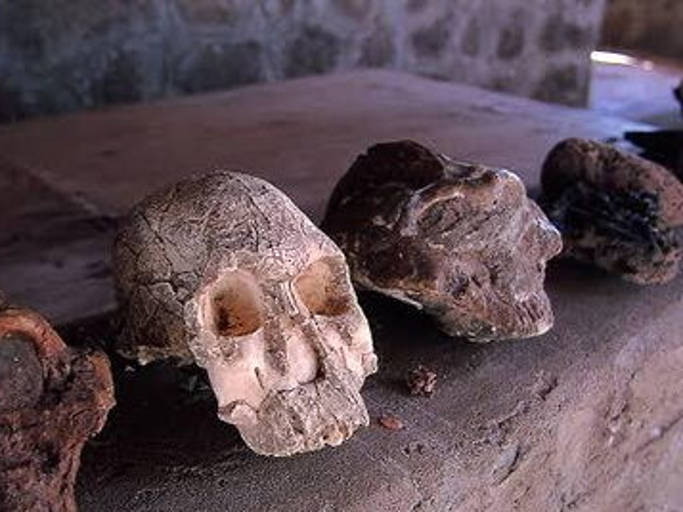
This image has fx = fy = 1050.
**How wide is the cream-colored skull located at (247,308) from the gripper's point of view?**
I'd put it at 4.2 inches.

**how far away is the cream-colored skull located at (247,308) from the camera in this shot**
The cream-colored skull located at (247,308) sits about 20.3 inches away.

